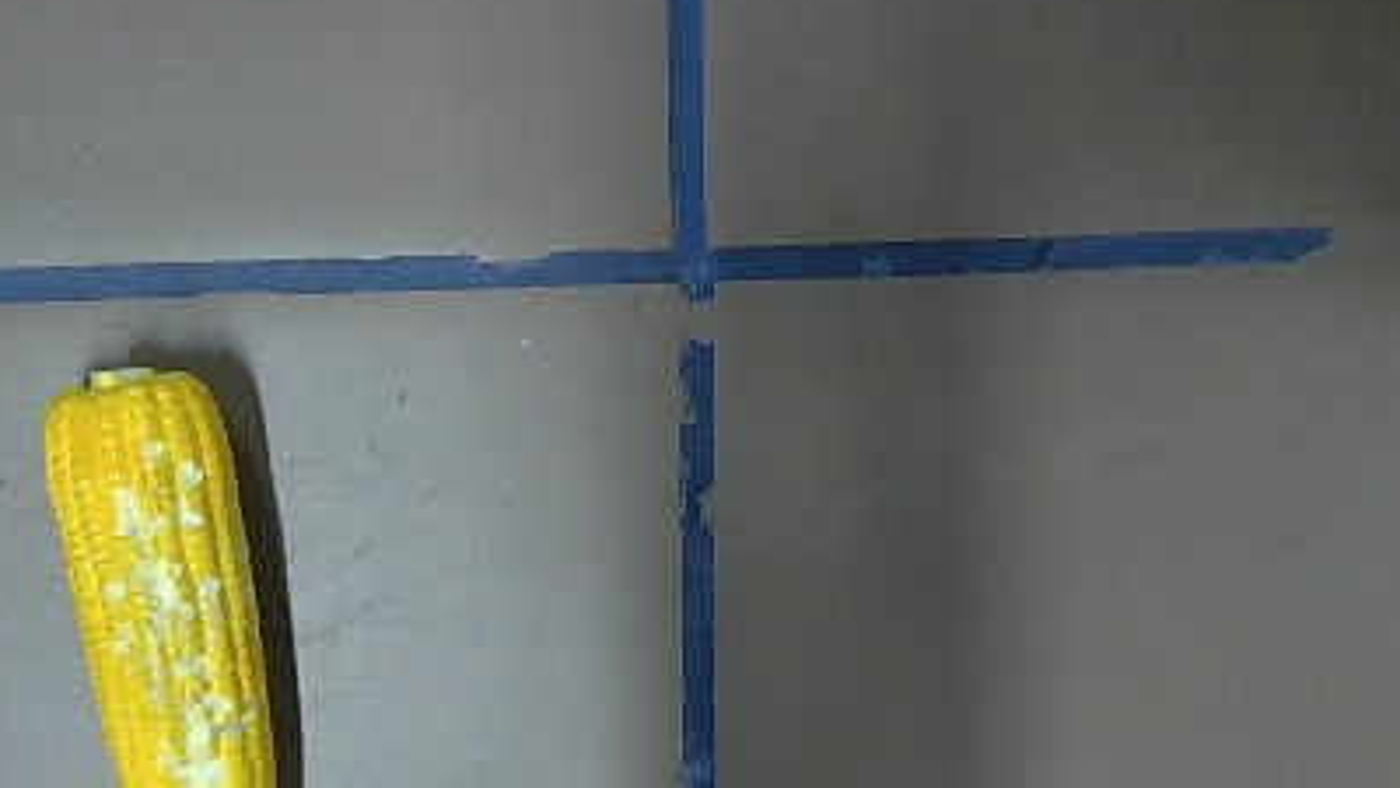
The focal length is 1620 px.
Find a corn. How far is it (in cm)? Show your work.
Position in the image: (176, 677)
Opposite edges: (94, 688), (262, 656)
Span in the image = √((262 − 94)² + (688 − 656)²) = 171 px
Real span ≈ 4.8 cm
Depth = focal length × real span ÷ span in the image = 1620 × 4.8 ÷ 171 = 45.5 cm
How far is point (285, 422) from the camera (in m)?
0.48
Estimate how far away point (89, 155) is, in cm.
46.6
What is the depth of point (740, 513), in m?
0.49
